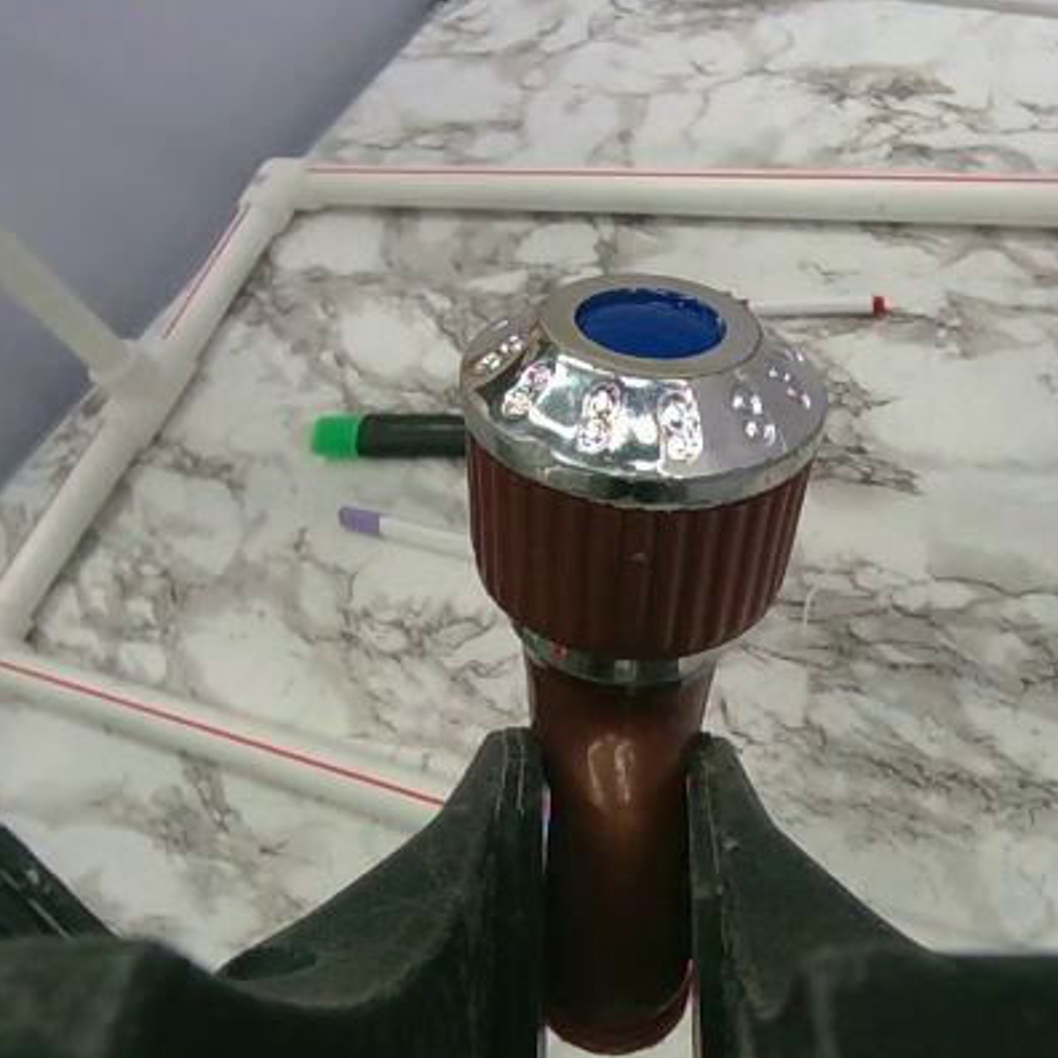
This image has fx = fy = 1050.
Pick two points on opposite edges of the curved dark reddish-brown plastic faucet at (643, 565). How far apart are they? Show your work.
Real span ≈ 9.1 cm
Edge pixels: (643, 276), (643, 1045)
Apparent span = 1045 - 276 = 769 px
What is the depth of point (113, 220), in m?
0.737
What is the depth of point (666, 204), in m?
0.615
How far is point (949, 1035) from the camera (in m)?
0.033
